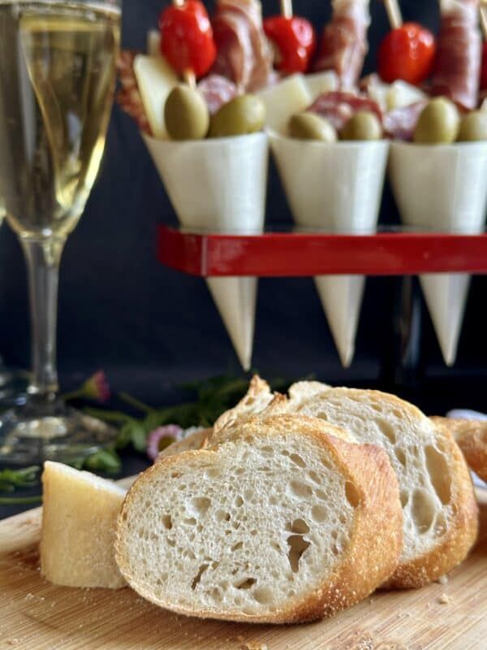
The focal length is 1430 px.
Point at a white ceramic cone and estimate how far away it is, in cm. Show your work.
Location: (220, 208)
Edges: (205, 140), (249, 367)
Apparent span = √((249 - 205)² + (367 - 140)²) = 231 px
Physical span ≈ 10.6 cm
Distance from the camera = focal length · physical span / apparent span = 1430 · 10.6 / 231 = 65.6 cm
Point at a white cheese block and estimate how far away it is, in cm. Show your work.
Location: (79, 528)
Edges: (71, 468), (86, 587)
Apparent span = √((86 - 71)² + (587 - 468)²) = 120 px
Physical span ≈ 4.4 cm
Distance from the camera = focal length · physical span / apparent span = 1430 · 4.4 / 120 = 52.4 cm
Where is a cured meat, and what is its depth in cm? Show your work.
Location: (131, 91)
Edges: (122, 50), (144, 132)
Apparent span = √((144 - 122)² + (132 - 50)²) = 85 px
Physical span ≈ 4.0 cm
Distance from the camera = focal length · physical span / apparent span = 1430 · 4.0 / 85 = 67.3 cm
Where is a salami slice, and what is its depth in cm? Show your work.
Location: (342, 107)
Edges: (308, 109), (379, 107)
Apparent span = √((379 - 308)² + (109 - 107)²) = 71 px
Physical span ≈ 3.4 cm
Distance from the camera = focal length · physical span / apparent span = 1430 · 3.4 / 71 = 68.5 cm
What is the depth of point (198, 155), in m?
0.641
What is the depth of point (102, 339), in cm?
87.3
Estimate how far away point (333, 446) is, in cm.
49.6
